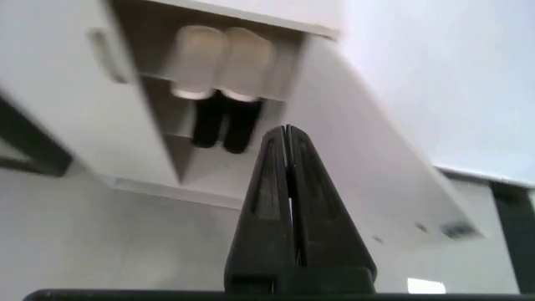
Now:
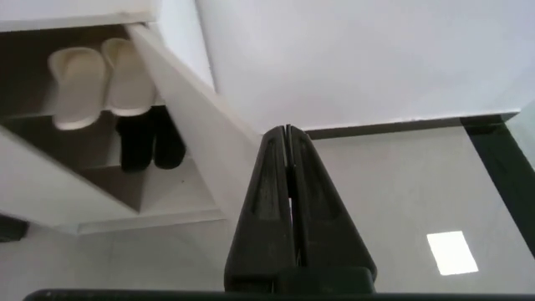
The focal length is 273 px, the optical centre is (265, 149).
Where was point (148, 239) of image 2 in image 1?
[175, 211]
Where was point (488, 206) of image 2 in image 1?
[497, 271]
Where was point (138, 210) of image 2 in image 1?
[181, 181]
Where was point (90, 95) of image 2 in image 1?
[206, 71]
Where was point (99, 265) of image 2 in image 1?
[124, 222]
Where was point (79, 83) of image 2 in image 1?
[198, 58]
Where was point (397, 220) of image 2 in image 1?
[409, 258]
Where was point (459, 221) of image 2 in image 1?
[466, 276]
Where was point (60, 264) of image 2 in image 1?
[90, 211]
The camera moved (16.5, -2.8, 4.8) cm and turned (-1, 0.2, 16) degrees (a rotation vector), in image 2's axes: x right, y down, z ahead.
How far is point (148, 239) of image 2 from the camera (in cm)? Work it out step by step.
In image 1: (175, 211)
Lens distortion: small
Corrected for the turn = (175, 211) rotated by (1, -0.2, -16) degrees = (194, 229)
Parallax in x = 194 - 148 = 46 px
Pixels from centre = 194 - 265 = -71 px
Depth = (focal length * move right - pixels from centre * move ahead) / parallax = (273 * 16.5 - (-71) * 4.8) / 46 = (4504.5 - (-340.8)) / 46 = 4845.3 / 46 = 105.3 cm
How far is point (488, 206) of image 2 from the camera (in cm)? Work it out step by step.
In image 1: (497, 271)
Lens distortion: small
Corrected for the turn = (497, 271) rotated by (1, -0.2, -16) degrees = (518, 197)
Parallax in x = 518 - 488 = 30 px
Pixels from centre = 518 - 265 = 253 px
Depth = (focal length * move right - pixels from centre * move ahead) / parallax = (273 * 16.5 - 253 * 4.8) / 30 = (4504.5 - 1214.4) / 30 = 3290.1 / 30 = 109.7 cm
